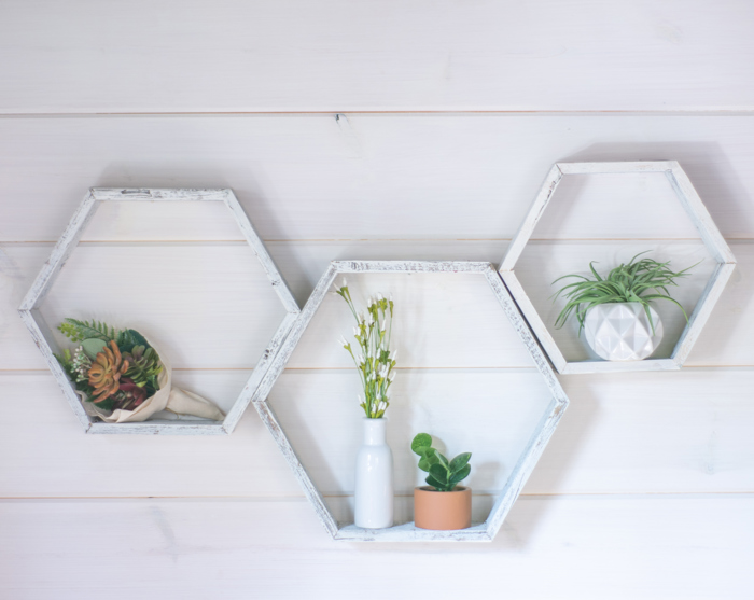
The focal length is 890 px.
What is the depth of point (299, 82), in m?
1.027
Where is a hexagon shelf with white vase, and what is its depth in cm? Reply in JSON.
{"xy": [424, 392], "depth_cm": 102.7}
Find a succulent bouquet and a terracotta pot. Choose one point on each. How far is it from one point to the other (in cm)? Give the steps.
Succulent bouquet: pixel (124, 375), depth ≈ 97.8 cm
Terracotta pot: pixel (442, 508), depth ≈ 97.2 cm
Offset across the image ≈ 37.9 cm
Depth offset = 97.8 - 97.2 = 0.6 cm
Straight-line distance = sqrt(offset across the image^2 + depth offset^2) = sqrt(37.9^2 + 0.6^2) = 37.9 cm
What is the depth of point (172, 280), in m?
1.027
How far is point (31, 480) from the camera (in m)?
1.033
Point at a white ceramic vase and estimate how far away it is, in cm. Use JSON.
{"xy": [374, 478], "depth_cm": 97.3}
